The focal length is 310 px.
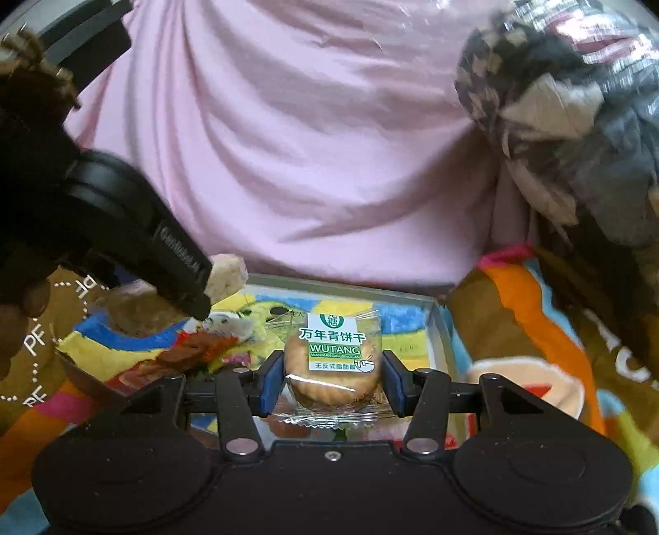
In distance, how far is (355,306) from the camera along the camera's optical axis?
383 millimetres

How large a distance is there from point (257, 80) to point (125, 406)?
53.8 cm

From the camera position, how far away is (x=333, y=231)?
44.7 cm

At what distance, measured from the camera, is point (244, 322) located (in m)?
0.339

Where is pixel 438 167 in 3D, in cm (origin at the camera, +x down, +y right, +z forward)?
(-18.3, 16.6, 44.0)

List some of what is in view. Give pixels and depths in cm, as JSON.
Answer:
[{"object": "orange cartoon blanket", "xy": [535, 329], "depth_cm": 25.4}, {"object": "pink cloth", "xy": [309, 144], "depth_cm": 45.6}]

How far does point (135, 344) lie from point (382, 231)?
14.48 inches

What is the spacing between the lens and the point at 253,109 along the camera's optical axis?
1.452 feet

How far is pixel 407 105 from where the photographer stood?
445 millimetres

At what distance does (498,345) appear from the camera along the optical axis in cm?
24.3

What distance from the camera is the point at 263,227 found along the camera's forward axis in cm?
43.9

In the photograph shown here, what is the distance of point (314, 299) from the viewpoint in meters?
0.397

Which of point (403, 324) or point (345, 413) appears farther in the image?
point (403, 324)

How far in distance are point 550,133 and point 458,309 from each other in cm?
23.0

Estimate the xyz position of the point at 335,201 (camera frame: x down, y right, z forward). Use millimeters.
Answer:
(-119, 3, 434)

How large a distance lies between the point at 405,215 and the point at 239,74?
38.5 cm

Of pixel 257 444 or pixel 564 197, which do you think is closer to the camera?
pixel 257 444

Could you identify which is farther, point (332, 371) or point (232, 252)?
point (232, 252)
